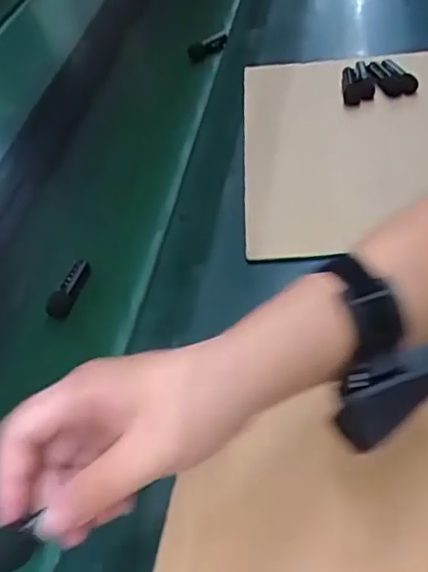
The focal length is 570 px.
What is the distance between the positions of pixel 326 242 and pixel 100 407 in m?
0.596

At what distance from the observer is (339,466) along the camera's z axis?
1.170 ft

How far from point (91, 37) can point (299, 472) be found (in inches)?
35.02

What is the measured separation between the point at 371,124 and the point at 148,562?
1.764 feet

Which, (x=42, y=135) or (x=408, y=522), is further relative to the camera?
(x=42, y=135)

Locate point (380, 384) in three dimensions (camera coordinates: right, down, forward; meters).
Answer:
(0.090, 0.053, 0.296)

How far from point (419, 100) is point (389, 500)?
0.491 metres

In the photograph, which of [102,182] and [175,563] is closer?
[175,563]

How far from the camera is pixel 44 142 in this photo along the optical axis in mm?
1098

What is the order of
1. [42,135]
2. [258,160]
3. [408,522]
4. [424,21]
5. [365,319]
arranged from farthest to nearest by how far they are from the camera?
1. [42,135]
2. [424,21]
3. [258,160]
4. [408,522]
5. [365,319]

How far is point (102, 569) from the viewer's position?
1.151 ft

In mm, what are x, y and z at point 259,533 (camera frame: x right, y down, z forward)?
(29, 158, 351)

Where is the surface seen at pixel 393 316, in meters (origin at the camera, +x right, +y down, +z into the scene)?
(0.097, 0.017, 0.302)

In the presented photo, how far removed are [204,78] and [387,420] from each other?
1.035 metres

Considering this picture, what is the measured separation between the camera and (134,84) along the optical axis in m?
1.156

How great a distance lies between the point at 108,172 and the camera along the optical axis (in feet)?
4.072

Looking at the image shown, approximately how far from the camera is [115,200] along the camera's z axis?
1276 millimetres

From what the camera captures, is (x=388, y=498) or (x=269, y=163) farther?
(x=269, y=163)

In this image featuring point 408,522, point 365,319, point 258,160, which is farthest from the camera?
point 258,160

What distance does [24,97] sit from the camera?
1.329 m

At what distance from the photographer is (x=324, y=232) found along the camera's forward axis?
0.793m

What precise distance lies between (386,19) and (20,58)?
2.462ft

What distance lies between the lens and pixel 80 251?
124.7 centimetres
